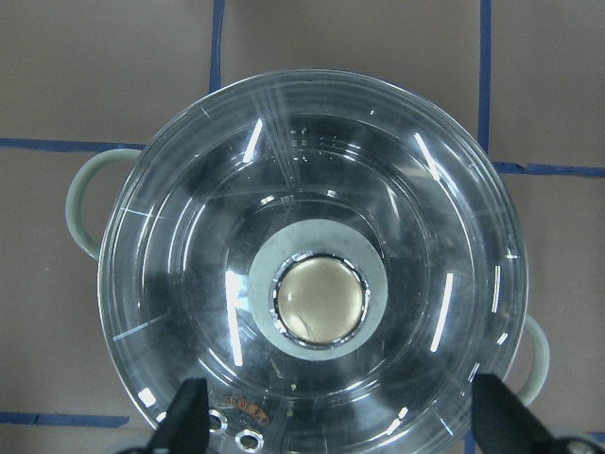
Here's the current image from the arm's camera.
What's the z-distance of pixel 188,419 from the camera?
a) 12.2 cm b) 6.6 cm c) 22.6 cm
a)
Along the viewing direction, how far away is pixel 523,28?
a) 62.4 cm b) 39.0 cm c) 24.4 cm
b)
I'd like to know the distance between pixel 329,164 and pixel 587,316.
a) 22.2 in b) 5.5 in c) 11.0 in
c)
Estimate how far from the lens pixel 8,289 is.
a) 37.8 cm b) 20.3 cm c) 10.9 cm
a)
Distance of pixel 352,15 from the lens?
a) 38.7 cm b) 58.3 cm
a)
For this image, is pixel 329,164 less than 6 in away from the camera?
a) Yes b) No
b)
